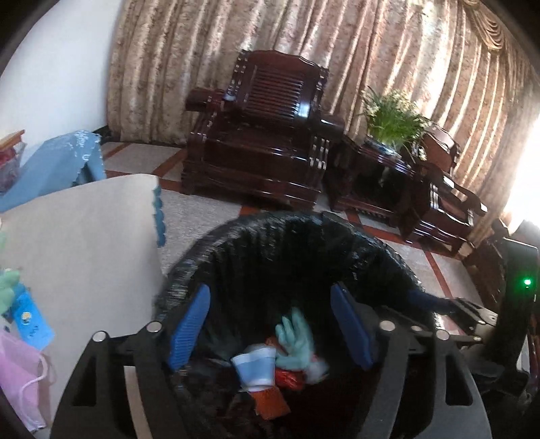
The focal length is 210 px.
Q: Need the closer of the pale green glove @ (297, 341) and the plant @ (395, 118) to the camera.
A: The pale green glove
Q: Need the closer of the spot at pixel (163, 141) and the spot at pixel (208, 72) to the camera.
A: The spot at pixel (208, 72)
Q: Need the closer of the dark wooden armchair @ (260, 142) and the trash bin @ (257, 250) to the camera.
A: The trash bin
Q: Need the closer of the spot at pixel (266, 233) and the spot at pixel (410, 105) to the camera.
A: The spot at pixel (266, 233)
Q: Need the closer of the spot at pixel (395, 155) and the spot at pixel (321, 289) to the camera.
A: The spot at pixel (321, 289)
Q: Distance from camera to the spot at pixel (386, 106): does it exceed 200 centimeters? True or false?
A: False
